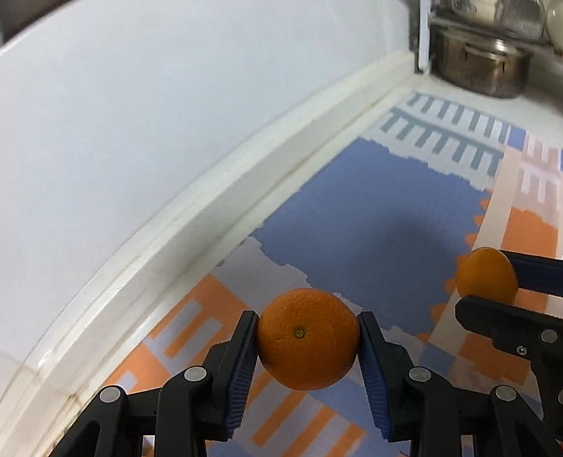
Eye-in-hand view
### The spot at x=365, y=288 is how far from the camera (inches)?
8.7

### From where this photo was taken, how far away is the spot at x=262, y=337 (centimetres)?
10.4

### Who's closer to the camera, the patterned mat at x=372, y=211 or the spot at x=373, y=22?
patterned mat at x=372, y=211

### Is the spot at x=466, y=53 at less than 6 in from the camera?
No.

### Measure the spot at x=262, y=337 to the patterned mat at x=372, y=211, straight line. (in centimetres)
19.9

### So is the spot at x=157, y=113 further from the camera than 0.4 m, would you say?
No.

